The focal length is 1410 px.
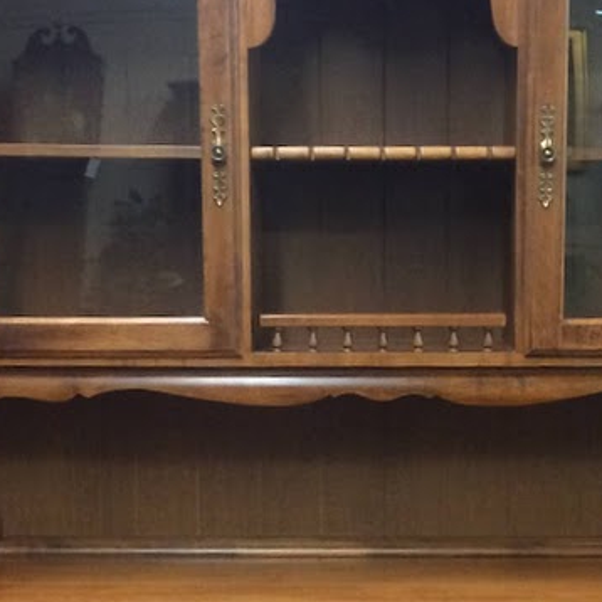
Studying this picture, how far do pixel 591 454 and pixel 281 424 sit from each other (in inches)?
20.5

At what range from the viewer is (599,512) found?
2.33 m

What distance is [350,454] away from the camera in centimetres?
237

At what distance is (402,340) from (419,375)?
0.12 metres

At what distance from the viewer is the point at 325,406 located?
237cm

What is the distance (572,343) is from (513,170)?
0.28 m

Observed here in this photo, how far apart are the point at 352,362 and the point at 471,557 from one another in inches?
17.2

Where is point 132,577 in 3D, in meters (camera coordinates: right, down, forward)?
(-0.26, 0.43, 2.19)

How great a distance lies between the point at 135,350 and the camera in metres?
2.10

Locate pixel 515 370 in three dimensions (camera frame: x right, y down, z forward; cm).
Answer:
(32, 10, 208)

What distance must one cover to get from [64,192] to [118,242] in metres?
0.11

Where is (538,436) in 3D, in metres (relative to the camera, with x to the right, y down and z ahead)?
(0.40, 0.23, 2.34)

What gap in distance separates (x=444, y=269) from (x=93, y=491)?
692 millimetres

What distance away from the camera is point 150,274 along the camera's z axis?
214 cm

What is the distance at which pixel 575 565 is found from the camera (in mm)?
2227

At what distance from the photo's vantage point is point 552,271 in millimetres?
2056

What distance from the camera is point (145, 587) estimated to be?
2118mm

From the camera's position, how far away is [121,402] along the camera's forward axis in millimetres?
2367
